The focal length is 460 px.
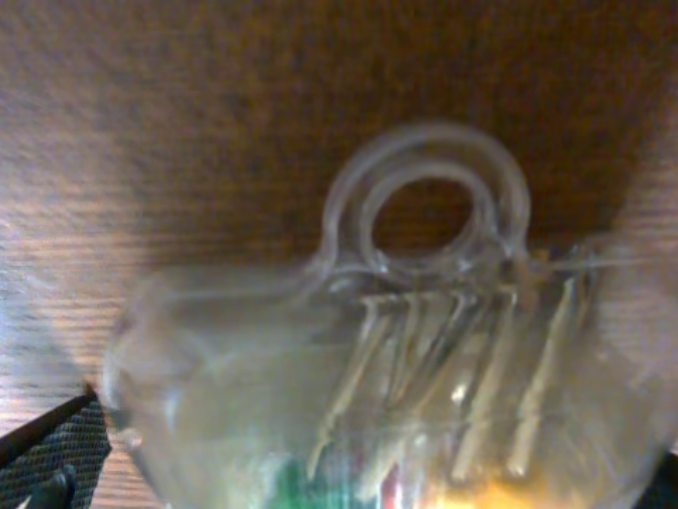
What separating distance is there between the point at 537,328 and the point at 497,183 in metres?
0.03

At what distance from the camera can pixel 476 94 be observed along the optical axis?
0.210ft

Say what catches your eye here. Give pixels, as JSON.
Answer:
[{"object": "clear pack", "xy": [415, 382]}]

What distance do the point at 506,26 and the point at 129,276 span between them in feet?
0.23

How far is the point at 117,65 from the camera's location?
2.42 inches

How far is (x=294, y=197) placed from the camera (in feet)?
0.23

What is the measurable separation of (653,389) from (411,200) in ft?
0.22

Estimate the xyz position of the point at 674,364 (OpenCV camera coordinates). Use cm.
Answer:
(6.5, 2.1, 9.1)

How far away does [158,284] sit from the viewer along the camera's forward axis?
79mm

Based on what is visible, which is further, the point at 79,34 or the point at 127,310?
the point at 127,310

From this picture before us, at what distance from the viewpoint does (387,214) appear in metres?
0.07

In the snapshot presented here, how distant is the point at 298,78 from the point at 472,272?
0.04m

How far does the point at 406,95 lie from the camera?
6.4cm

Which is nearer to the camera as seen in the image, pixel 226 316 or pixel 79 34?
pixel 79 34

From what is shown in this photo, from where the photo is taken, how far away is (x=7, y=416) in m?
0.10

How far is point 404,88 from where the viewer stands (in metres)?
0.06

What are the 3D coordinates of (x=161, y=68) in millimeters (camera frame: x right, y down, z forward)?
(-24, -26, 62)
